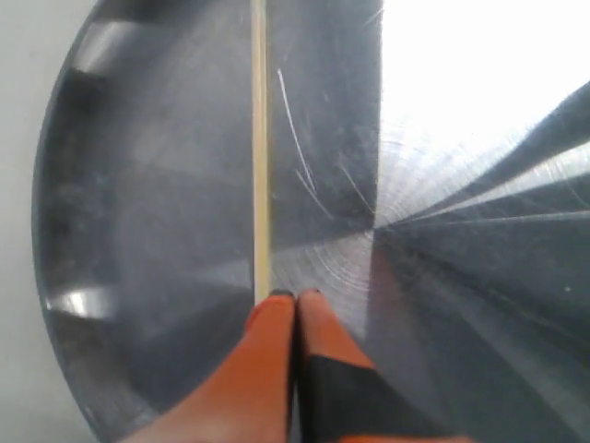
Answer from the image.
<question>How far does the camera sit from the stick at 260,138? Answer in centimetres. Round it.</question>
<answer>18 cm</answer>
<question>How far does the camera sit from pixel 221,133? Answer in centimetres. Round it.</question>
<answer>18 cm</answer>
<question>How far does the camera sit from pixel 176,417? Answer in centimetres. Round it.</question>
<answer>6 cm</answer>
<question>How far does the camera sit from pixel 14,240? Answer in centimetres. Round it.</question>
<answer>20 cm</answer>
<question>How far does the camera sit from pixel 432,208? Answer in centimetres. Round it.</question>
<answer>17 cm</answer>
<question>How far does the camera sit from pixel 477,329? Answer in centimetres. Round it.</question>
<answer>16 cm</answer>
